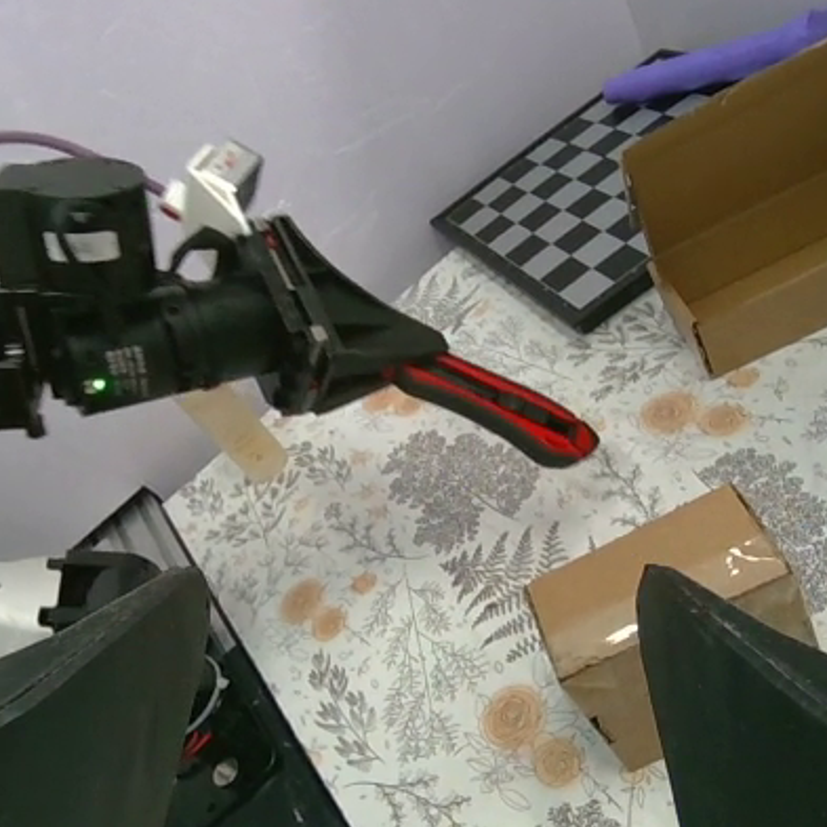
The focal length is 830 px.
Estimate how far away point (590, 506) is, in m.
0.55
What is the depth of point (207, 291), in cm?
43.2
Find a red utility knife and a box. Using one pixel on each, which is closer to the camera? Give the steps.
Red utility knife: at (510, 411), depth: about 48.1 cm
Box: at (792, 205), depth: about 58.8 cm
Depths: 48.1 < 58.8
Answer: red utility knife
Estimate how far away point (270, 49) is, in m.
0.74
